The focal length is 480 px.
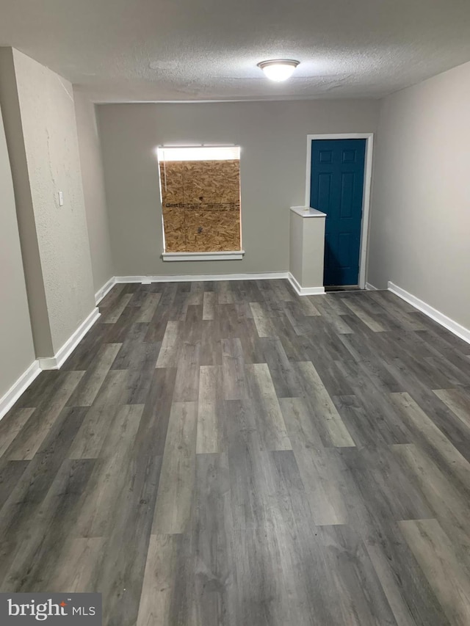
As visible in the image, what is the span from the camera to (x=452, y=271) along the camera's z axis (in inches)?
176

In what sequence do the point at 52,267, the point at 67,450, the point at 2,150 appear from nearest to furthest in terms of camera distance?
the point at 67,450
the point at 2,150
the point at 52,267

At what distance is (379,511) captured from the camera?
2199 millimetres

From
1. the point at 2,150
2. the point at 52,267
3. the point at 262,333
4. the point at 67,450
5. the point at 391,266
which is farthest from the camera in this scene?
the point at 391,266

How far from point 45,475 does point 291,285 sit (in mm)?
4375

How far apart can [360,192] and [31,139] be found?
4513mm

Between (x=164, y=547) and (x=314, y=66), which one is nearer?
(x=164, y=547)

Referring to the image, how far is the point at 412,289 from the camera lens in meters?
5.38

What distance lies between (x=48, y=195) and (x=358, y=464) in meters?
3.03

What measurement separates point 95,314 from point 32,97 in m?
2.25

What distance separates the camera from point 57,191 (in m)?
4.03

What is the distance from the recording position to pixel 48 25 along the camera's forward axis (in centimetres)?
270

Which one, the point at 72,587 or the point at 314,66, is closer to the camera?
the point at 72,587

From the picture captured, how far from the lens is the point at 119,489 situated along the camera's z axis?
7.82 ft

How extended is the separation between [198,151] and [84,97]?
5.24 feet

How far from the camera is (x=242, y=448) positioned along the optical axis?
2719mm

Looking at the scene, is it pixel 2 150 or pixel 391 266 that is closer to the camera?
pixel 2 150

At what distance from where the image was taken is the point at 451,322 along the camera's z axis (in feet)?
14.7

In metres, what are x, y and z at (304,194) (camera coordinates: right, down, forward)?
(0.95, -1.63, 6.53)

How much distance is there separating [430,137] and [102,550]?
15.4 ft

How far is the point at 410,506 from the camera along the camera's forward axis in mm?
2223

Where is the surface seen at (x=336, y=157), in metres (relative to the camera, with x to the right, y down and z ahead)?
(1.38, -2.11, 6.46)

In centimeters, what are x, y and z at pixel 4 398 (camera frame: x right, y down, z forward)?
(-155, 58, 320)
